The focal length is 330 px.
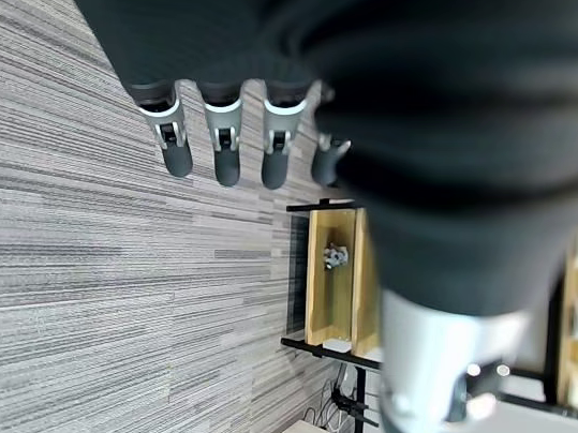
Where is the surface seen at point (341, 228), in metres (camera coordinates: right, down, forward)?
(0.218, 0.055, 1.391)

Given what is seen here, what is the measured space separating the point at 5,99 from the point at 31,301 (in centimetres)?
35.2

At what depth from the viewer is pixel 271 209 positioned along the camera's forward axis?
4.043 feet

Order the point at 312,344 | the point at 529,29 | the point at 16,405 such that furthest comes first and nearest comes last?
the point at 312,344
the point at 16,405
the point at 529,29

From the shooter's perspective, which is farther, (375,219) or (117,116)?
(117,116)

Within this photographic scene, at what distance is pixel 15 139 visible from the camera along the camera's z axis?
56.9 centimetres

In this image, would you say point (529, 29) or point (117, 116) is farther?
point (117, 116)

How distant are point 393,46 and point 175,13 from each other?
0.140 ft

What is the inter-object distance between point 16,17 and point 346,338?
129.7 cm

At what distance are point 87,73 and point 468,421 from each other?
812 millimetres

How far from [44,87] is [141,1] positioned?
0.71m

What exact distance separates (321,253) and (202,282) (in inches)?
21.34

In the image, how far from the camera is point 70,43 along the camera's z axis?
0.64m

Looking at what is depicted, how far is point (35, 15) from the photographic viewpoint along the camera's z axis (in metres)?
0.60

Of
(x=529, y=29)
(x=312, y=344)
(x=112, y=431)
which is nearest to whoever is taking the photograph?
(x=529, y=29)

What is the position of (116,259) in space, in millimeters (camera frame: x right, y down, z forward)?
(-379, 97, 726)

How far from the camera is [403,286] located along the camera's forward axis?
0.06 meters

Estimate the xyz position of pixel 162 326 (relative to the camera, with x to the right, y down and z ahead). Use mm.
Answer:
(-318, 279, 825)

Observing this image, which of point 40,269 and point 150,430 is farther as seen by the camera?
point 150,430

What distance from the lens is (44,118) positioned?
0.61 meters

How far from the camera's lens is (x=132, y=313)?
29.77 inches

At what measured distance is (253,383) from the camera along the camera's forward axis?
3.730 ft

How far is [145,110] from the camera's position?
0.404ft
